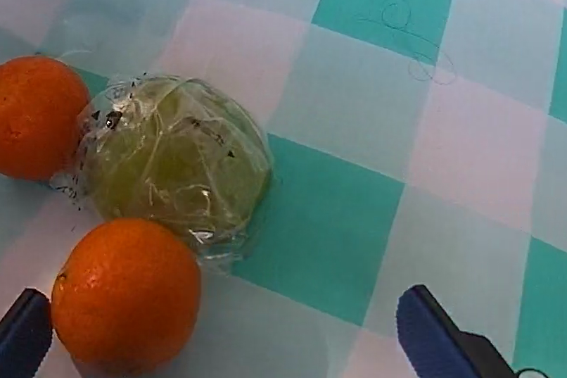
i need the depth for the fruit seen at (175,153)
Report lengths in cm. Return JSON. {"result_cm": 12.0}
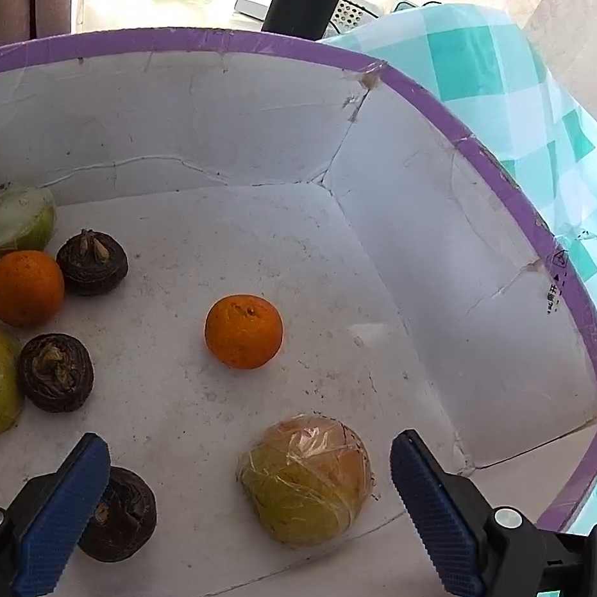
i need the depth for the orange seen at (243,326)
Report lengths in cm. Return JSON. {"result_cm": 18.7}
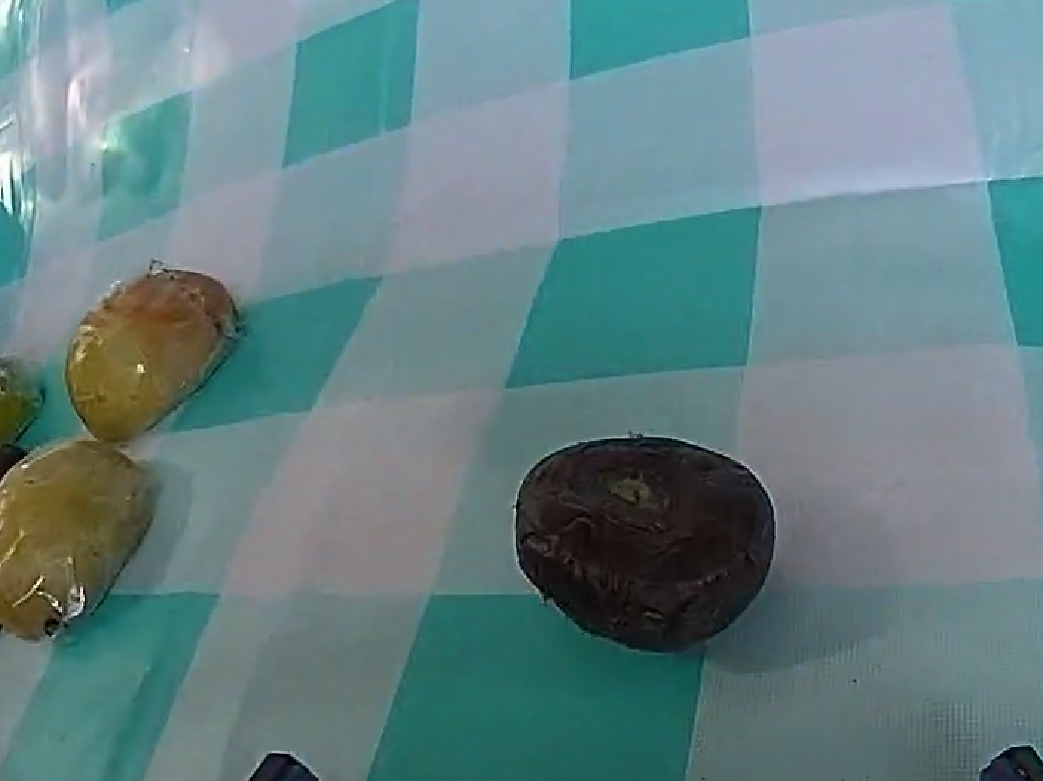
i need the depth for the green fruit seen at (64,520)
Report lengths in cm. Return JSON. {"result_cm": 20.2}
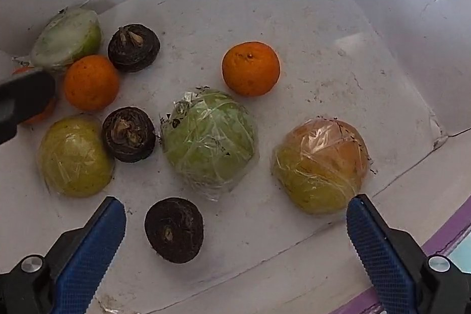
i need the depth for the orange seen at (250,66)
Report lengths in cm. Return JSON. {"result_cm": 19.7}
